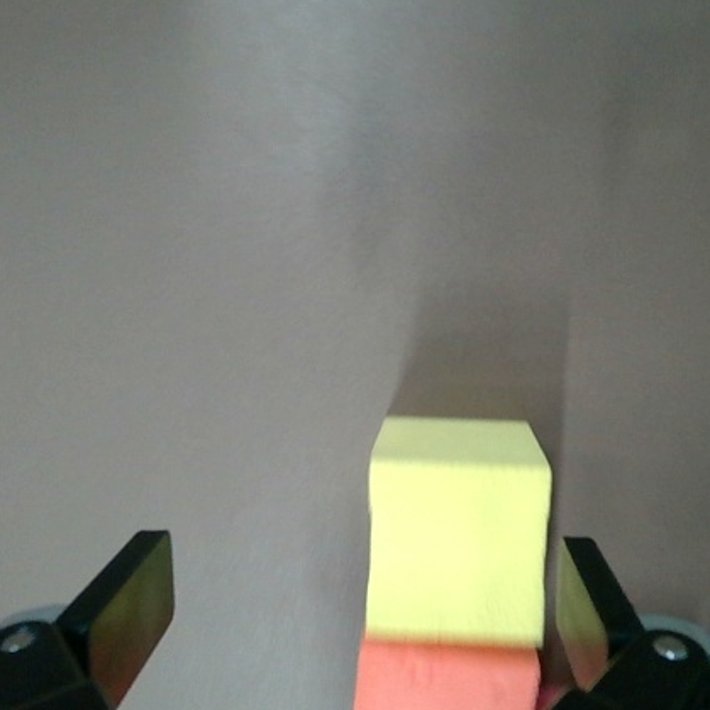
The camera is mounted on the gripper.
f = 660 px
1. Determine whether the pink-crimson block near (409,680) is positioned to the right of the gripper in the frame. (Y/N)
Y.
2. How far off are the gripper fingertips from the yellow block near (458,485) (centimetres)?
5.2 centimetres.
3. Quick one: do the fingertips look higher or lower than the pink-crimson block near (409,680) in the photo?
Higher.
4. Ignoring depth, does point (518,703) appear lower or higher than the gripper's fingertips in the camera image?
Lower.
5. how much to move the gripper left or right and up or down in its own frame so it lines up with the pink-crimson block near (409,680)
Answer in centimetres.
Right: 1.0 centimetres, down: 5.8 centimetres.
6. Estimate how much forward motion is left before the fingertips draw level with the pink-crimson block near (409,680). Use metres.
0.042 metres.
